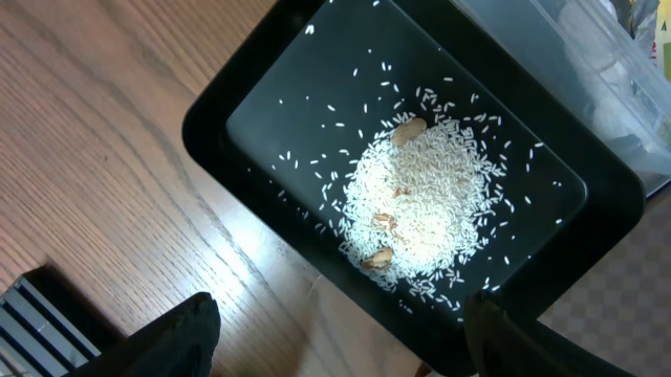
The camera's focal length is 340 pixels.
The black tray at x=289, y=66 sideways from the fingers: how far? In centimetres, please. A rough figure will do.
4 cm to the left
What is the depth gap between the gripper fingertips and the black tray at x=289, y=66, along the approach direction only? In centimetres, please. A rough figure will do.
20 cm
